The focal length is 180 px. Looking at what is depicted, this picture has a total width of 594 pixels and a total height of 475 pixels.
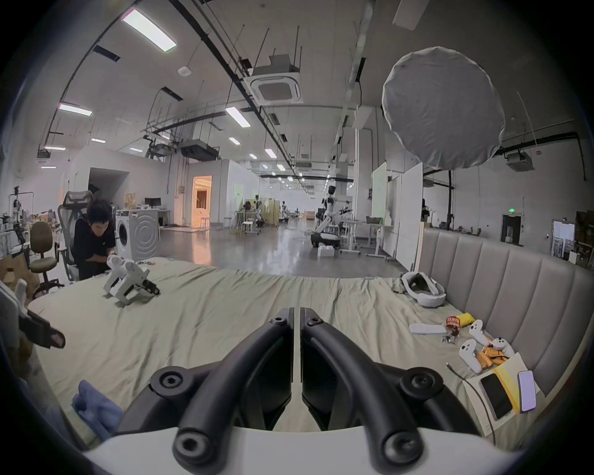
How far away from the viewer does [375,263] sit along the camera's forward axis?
122.78 inches

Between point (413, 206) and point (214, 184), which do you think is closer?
point (413, 206)

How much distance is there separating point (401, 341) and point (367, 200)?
18.337ft

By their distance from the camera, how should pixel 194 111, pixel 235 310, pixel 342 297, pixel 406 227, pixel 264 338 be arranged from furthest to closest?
pixel 194 111 → pixel 406 227 → pixel 342 297 → pixel 235 310 → pixel 264 338

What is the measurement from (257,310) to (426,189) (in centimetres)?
929.6

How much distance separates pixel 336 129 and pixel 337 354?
24.677 feet

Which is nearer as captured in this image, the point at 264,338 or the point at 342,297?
the point at 264,338

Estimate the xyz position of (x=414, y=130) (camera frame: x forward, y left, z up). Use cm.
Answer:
(82.1, -74.4, 68.2)

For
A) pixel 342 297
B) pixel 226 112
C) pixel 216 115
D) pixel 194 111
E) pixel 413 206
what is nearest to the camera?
pixel 342 297

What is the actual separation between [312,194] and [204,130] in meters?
5.205

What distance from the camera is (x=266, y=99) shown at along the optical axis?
2.872 metres

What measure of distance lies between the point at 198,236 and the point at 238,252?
229.9 centimetres

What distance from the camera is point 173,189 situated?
5.957 metres

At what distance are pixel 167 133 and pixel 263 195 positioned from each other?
4.892 m

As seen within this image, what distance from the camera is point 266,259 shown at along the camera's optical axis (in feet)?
10.388

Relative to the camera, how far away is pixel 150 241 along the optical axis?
2.078m

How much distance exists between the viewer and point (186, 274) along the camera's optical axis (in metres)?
0.876

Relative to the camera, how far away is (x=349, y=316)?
24.26 inches

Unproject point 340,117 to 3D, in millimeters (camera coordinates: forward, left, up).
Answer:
(5269, -1564, 4354)

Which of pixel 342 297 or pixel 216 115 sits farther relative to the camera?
pixel 216 115

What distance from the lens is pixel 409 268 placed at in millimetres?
2417

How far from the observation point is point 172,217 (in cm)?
606.9

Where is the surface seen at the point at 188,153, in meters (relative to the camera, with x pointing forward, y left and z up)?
(5.583, 4.295, 3.342)
